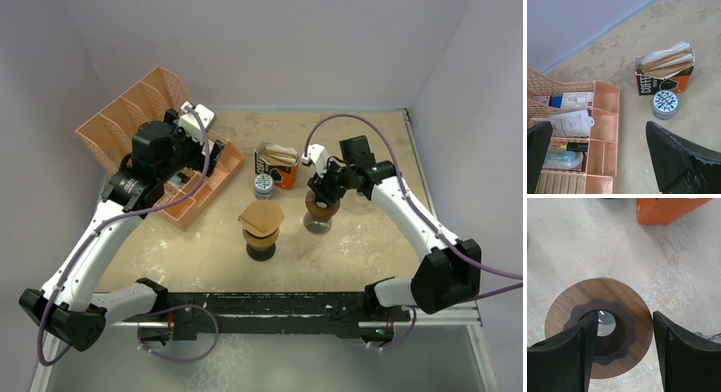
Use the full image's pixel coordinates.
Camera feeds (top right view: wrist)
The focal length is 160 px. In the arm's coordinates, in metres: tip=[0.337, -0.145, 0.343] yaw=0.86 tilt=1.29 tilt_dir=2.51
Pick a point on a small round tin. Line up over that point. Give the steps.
Small round tin: at (665, 104)
Going straight down, the gripper lands at: (631, 156)
Gap right in the picture ≈ 0.101 m
Gap up in the picture ≈ 0.116 m
Picture right, in the arm's axes = (cos(yaw), sin(yaw)) = (cos(0.86), sin(0.86)) = (0.652, 0.758)
Picture up, in the arm's axes = (-sin(yaw), cos(yaw)) = (-0.758, 0.652)
Move = gap right · picture right + gap up · picture up = 0.101 · (0.652, 0.758) + 0.116 · (-0.758, 0.652) = (-0.022, 0.152) m
Goal = tip + move = (0.337, -0.145) + (-0.022, 0.152) = (0.315, 0.007) m
Distance to move = √((-0.022)² + 0.152²) = 0.154 m
Lined up to begin with (within 0.02 m)? 0.154 ≥ 0.02, so no
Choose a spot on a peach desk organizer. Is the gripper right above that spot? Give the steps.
Peach desk organizer: at (604, 106)
Going straight down, the gripper lands at: (631, 156)
Gap right in the picture ≈ -0.073 m
Gap up in the picture ≈ 0.154 m
Picture right, in the arm's axes = (cos(yaw), sin(yaw)) = (cos(0.86), sin(0.86)) = (0.652, 0.758)
Picture up, in the arm's axes = (-sin(yaw), cos(yaw)) = (-0.758, 0.652)
Move = gap right · picture right + gap up · picture up = -0.073 · (0.652, 0.758) + 0.154 · (-0.758, 0.652) = (-0.164, 0.045) m
Goal = tip + move = (0.337, -0.145) + (-0.164, 0.045) = (0.173, -0.100) m
Distance to move = √((-0.164)² + 0.045²) = 0.170 m
Lined up (within 0.02 m)? 0.170 ≥ 0.02, so no
